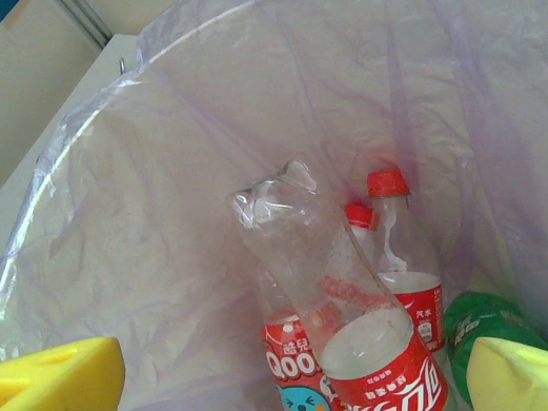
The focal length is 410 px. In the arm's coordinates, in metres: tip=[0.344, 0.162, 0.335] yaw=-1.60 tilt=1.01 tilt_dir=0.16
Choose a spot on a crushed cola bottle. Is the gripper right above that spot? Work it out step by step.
Crushed cola bottle: at (377, 369)
Where the gripper would land: (374, 407)
Gap right in the image ≈ 0.004 m
Gap up in the image ≈ 0.018 m
Image right, in the arm's axes = (cos(yaw), sin(yaw)) = (cos(-1.60), sin(-1.60)) = (-0.029, -1.000)
Image up, in the arm's axes = (-sin(yaw), cos(yaw)) = (1.000, -0.029)
Move = gap right × image right + gap up × image up = 0.004 × (-0.029, -1.000) + 0.018 × (1.000, -0.029) = (0.018, -0.005) m
Goal = tip + move = (0.344, 0.162) + (0.018, -0.005) = (0.362, 0.157) m
Length of the move = √(0.018² + (-0.005)²) = 0.019 m
Lined up (within 0.02 m)? 0.019 < 0.02, so yes
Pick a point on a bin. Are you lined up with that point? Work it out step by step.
Bin: at (166, 148)
Where the gripper would land: (374, 407)
Gap right in the image ≈ -0.099 m
Gap up in the image ≈ 0.133 m
Image right, in the arm's axes = (cos(yaw), sin(yaw)) = (cos(-1.60), sin(-1.60)) = (-0.029, -1.000)
Image up, in the arm's axes = (-sin(yaw), cos(yaw)) = (1.000, -0.029)
Move = gap right × image right + gap up × image up = -0.099 × (-0.029, -1.000) + 0.133 × (1.000, -0.029) = (0.136, 0.095) m
Goal = tip + move = (0.344, 0.162) + (0.136, 0.095) = (0.480, 0.257) m
Length of the move = √(0.136² + 0.095²) = 0.166 m
Lined up (within 0.02 m)? 0.166 ≥ 0.02, so no
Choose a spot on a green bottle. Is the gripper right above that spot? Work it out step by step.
Green bottle: at (486, 327)
Where the gripper would land: (374, 407)
Gap right in the image ≈ 0.071 m
Gap up in the image ≈ 0.049 m
Image right, in the arm's axes = (cos(yaw), sin(yaw)) = (cos(-1.60), sin(-1.60)) = (-0.029, -1.000)
Image up, in the arm's axes = (-sin(yaw), cos(yaw)) = (1.000, -0.029)
Move = gap right × image right + gap up × image up = 0.071 × (-0.029, -1.000) + 0.049 × (1.000, -0.029) = (0.047, -0.072) m
Goal = tip + move = (0.344, 0.162) + (0.047, -0.072) = (0.391, 0.090) m
Length of the move = √(0.047² + (-0.072)²) = 0.086 m
Lined up (within 0.02 m)? 0.086 ≥ 0.02, so no
